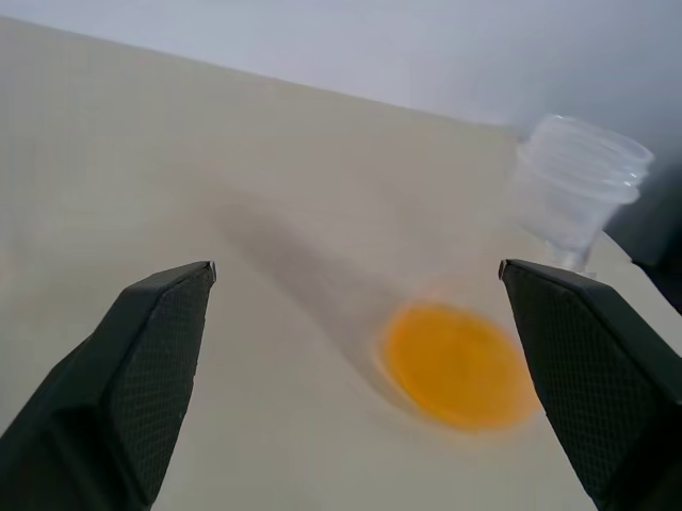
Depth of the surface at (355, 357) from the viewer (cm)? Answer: 24 centimetres
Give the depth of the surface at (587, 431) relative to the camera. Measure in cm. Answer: 7 centimetres
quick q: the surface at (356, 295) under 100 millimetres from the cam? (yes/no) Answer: No
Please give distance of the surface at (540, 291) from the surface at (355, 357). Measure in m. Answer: 0.17 metres
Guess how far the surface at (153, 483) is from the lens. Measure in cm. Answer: 7 centimetres
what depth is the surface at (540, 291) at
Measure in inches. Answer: 3 inches
